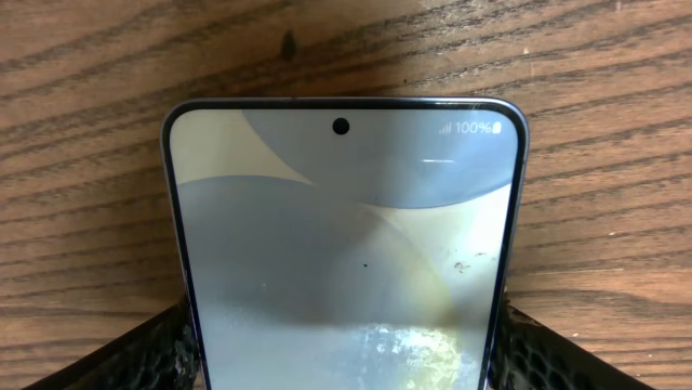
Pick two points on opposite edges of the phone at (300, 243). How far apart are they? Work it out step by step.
Physical span ≈ 7.8 cm
Opposite edges: (178, 243), (510, 243)
Span in the image = 510 - 178 = 332 px
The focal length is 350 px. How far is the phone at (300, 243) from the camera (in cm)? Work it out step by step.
Distance from the camera = focal length · physical span / span in the image = 350 · 7.8 / 332 = 8.2 cm
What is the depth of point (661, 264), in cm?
9.0
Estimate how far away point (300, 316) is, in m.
0.088
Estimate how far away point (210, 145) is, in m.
0.075
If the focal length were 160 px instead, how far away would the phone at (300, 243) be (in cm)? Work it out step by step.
Distance from the camera = focal length · physical span / span in the image = 160 · 7.8 / 332 = 3.8 cm
